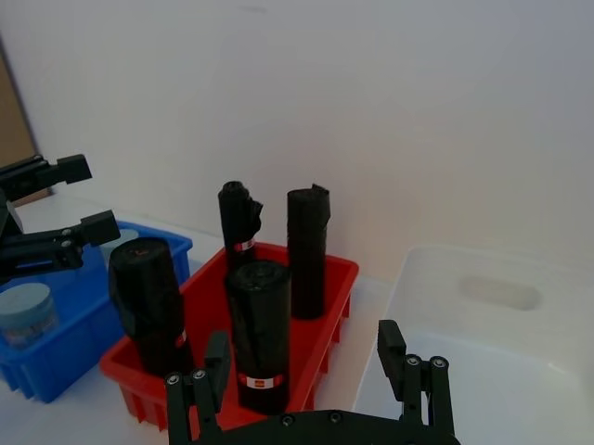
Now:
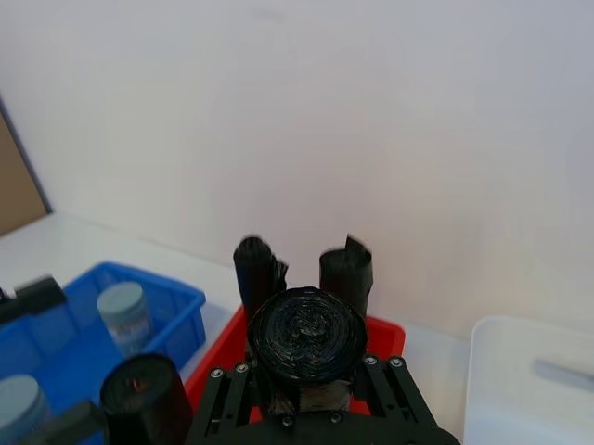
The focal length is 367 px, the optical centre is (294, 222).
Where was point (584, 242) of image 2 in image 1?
[498, 189]
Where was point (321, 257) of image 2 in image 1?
[289, 192]
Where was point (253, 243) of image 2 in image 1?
[235, 184]
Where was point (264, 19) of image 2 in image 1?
[250, 14]
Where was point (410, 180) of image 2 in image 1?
[365, 144]
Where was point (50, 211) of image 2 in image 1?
[51, 194]
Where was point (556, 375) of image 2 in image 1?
[476, 292]
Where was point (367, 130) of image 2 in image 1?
[330, 102]
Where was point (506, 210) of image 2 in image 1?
[439, 166]
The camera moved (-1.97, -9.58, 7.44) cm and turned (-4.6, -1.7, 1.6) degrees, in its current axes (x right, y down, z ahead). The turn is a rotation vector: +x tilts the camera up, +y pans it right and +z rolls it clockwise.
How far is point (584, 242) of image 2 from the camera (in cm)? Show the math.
In image 1: (498, 189)
Lens distortion: small
Without the rotation = (498, 189) rotated by (4.6, 1.7, -1.6) degrees = (513, 152)
Shift in y = 152 - 242 = -90 px
Pixels from centre = 152 - 222 = -70 px
Depth = (focal length × move down - pixels from centre × move ahead) / shift = (367 × (-9.58) - (-70) × 7.44) / (-90) = (-3515.86 - (-520.8)) / (-90) = -2995.06 / (-90) = 33.3 cm
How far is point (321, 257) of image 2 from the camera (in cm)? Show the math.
In image 1: (289, 192)
Lens distortion: small
Without the rotation = (289, 192) rotated by (4.6, 1.7, -1.6) degrees = (299, 162)
Shift in y = 162 - 257 = -95 px
Pixels from centre = 162 - 222 = -60 px
Depth = (focal length × move down - pixels from centre × move ahead) / shift = (367 × (-9.58) - (-60) × 7.44) / (-95) = (-3515.86 - (-446.4)) / (-95) = -3069.46 / (-95) = 32.3 cm
